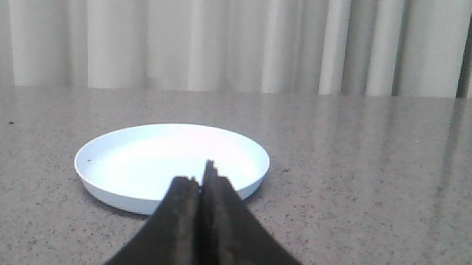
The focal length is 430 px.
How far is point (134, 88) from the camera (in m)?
0.765
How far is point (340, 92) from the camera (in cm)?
77.4
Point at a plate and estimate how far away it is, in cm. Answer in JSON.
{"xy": [173, 161], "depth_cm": 45.1}
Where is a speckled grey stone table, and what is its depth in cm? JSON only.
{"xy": [376, 207], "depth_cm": 36.4}
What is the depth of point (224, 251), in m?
0.081
